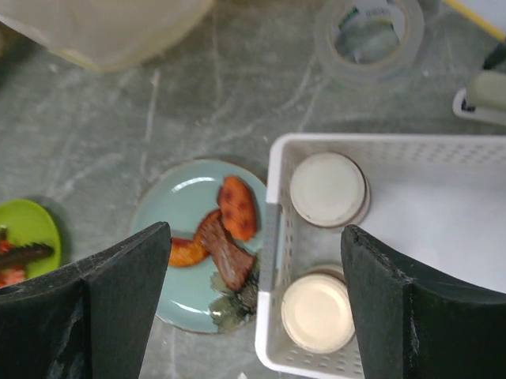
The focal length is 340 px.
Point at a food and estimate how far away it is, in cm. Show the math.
Pixel: (236, 197)
Opposite edges: (228, 176), (246, 240)
Apparent span = √((246 - 228)² + (240 - 176)²) = 66 px
True span ≈ 7.6 cm
Depth = focal length · true span / apparent span = 340 · 7.6 / 66 = 39.2 cm
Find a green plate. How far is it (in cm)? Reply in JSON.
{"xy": [26, 219], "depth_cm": 47.4}
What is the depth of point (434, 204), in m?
0.353
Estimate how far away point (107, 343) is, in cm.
9.3
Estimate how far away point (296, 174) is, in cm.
30.6
